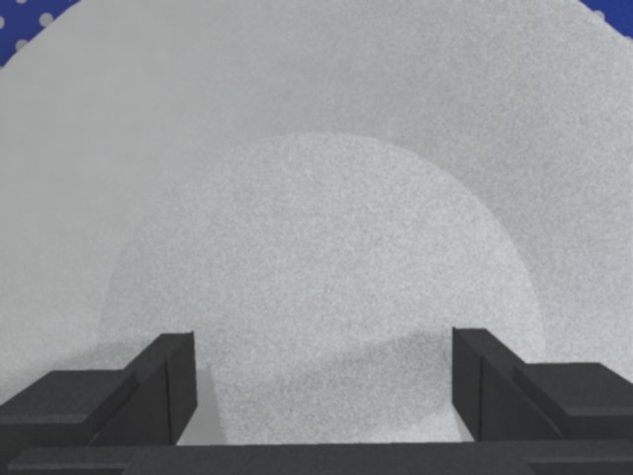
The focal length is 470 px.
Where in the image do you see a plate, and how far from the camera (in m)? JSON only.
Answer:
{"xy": [316, 202], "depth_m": 0.148}

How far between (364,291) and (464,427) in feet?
0.169

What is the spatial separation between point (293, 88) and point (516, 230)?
81 millimetres

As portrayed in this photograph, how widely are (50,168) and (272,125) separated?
0.068m

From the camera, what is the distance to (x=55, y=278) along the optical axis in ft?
0.483

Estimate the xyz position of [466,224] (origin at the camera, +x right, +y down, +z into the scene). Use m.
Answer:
(0.046, -0.004, 0.145)

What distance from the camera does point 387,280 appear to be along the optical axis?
146 millimetres

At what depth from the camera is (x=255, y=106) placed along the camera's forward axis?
5.75 inches

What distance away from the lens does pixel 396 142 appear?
0.146 m

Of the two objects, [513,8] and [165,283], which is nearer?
[513,8]

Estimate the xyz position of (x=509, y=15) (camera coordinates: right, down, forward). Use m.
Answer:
(0.053, -0.061, 0.129)

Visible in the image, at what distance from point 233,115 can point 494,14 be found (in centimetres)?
8.0

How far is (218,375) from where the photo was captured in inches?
5.86

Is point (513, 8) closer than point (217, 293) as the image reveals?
Yes

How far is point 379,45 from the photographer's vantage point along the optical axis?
13.8 cm

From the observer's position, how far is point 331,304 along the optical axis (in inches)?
5.79

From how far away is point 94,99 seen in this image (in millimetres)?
140
